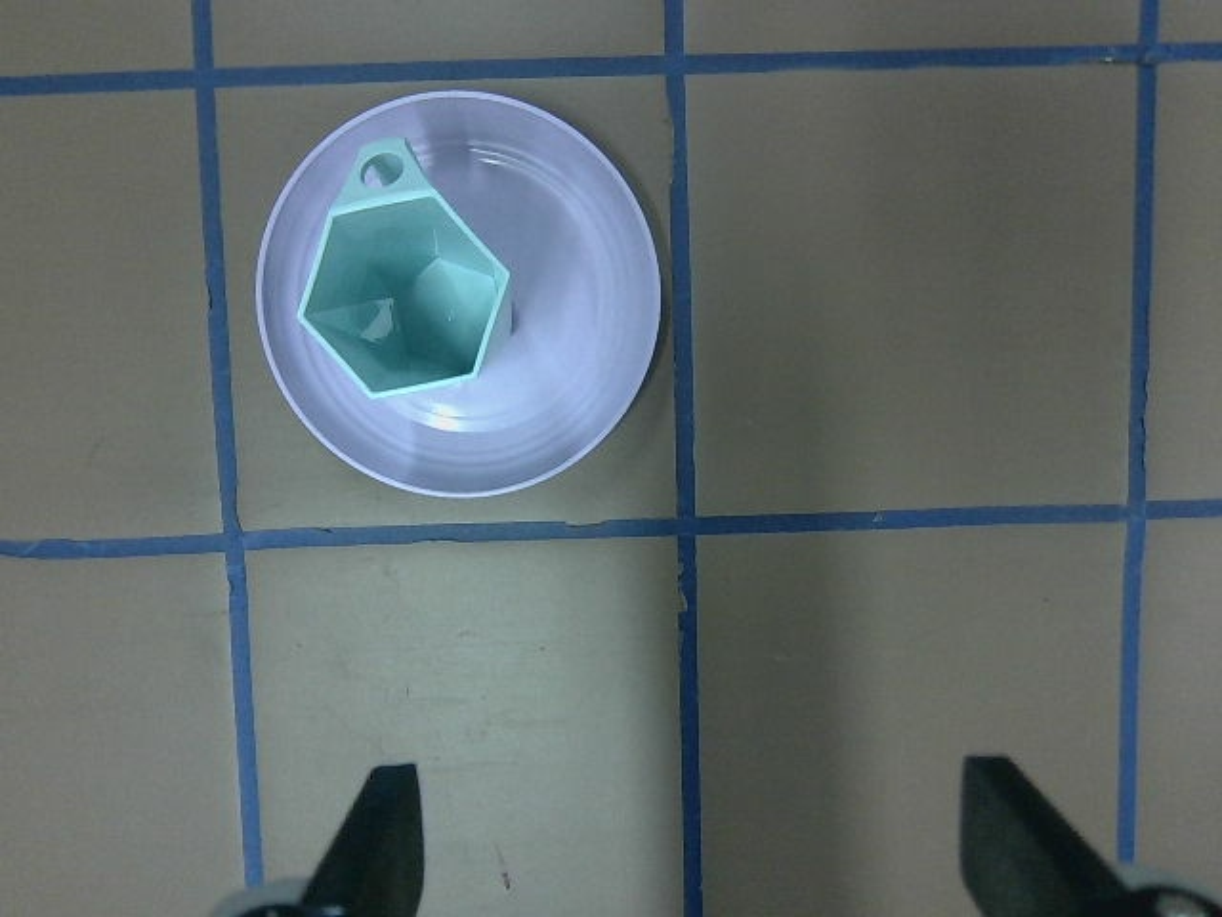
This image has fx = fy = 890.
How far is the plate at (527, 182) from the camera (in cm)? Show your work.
Real span ≈ 19.8 cm
Edges: (458, 92), (458, 495)
Span in the image = 495 - 92 = 403 px
Depth = focal length * real span / span in the image = 890 * 19.8 / 403 = 43.7 cm
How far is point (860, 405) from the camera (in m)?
0.472
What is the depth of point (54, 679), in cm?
48.3
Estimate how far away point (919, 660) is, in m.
0.484
